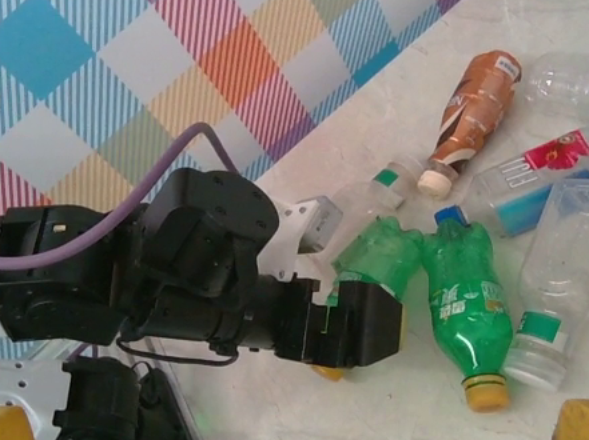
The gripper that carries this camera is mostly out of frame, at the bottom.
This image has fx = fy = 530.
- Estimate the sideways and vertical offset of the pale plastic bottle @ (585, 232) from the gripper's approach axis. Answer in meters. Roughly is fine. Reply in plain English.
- To center the pale plastic bottle @ (585, 232) on the tool axis, the gripper moves 0.23 m to the right and 0.10 m down.
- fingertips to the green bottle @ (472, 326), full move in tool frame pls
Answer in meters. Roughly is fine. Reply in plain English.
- Measured from the fingertips in the gripper frame, the green bottle @ (472, 326) lies 0.14 m to the right, 0.17 m down and 0.26 m forward.
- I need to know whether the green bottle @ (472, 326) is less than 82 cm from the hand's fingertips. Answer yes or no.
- Yes
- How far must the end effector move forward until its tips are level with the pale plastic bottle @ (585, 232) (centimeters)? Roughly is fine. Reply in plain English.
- Ignoring sideways offset, the pale plastic bottle @ (585, 232) is ahead of the fingertips along the gripper's pointing direction by 29 cm.
